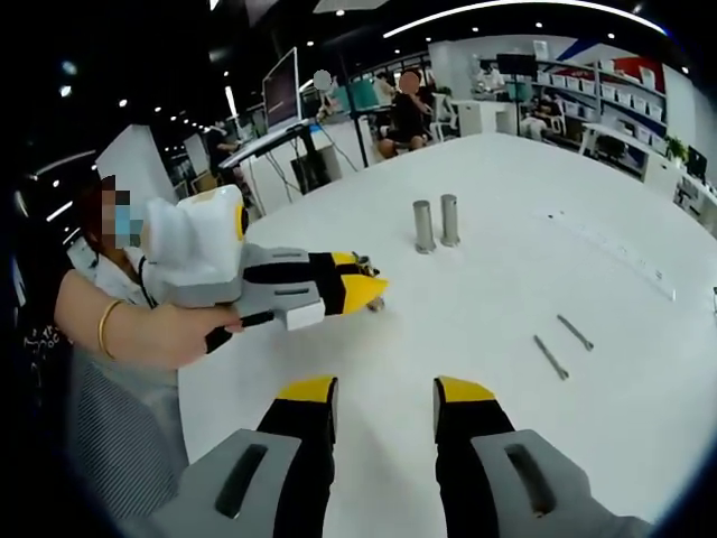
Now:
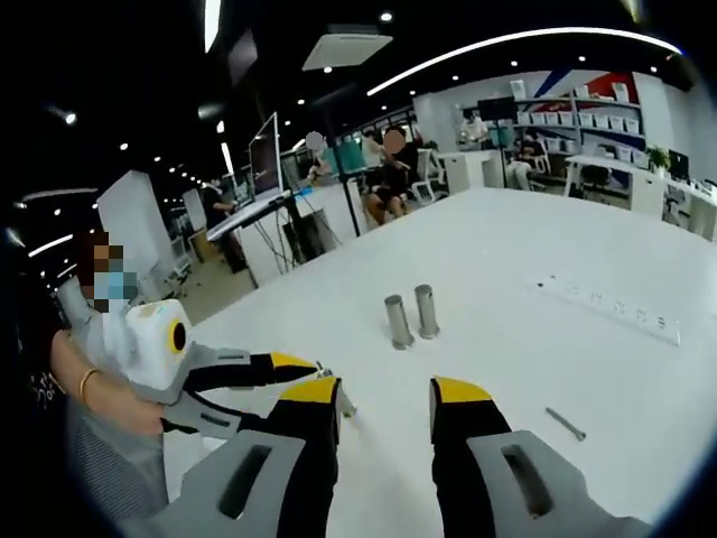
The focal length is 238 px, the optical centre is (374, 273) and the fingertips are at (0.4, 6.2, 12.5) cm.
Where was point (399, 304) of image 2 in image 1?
[427, 207]
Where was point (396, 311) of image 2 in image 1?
[424, 214]
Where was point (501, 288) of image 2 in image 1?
[515, 214]
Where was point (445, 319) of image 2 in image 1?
[464, 232]
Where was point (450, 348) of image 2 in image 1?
[469, 256]
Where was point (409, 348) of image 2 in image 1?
[431, 252]
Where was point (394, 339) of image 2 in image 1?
[418, 243]
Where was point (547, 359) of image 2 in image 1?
[556, 276]
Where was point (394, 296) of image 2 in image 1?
[423, 201]
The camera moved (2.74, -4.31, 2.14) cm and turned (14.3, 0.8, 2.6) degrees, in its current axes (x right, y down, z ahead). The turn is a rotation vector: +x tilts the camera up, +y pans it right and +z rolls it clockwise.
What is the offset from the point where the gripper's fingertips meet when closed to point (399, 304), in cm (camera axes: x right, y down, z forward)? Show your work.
Match in image 1: (427, 207)
Lens distortion: too large to triangulate
Depth ≈ 24.3 cm
Right of the camera = (x - centre x) × depth / focal length = (399 - 374) × 24.3 / 238 = 2.6 cm
Down from the camera = (y - centre y) × depth / focal length = (304 - 273) × 24.3 / 238 = 3.2 cm
Offset = (right, down, depth) - fingertips = (2.6, 3.2, 24.3) - (0.4, 6.2, 12.5) = (2.2, -3.0, 11.8) cm
If I closed now, would that point be between the fingertips? no
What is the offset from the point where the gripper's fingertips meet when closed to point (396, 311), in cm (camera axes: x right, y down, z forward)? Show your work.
Match in image 1: (424, 214)
Lens distortion: too large to triangulate
Depth ≈ 24.6 cm
Right of the camera = (x - centre x) × depth / focal length = (396 - 374) × 24.6 / 238 = 2.3 cm
Down from the camera = (y - centre y) × depth / focal length = (311 - 273) × 24.6 / 238 = 3.9 cm
Offset = (right, down, depth) - fingertips = (2.3, 3.9, 24.6) - (0.4, 6.2, 12.5) = (1.9, -2.3, 12.1) cm
If I closed now, would that point be between the fingertips? no
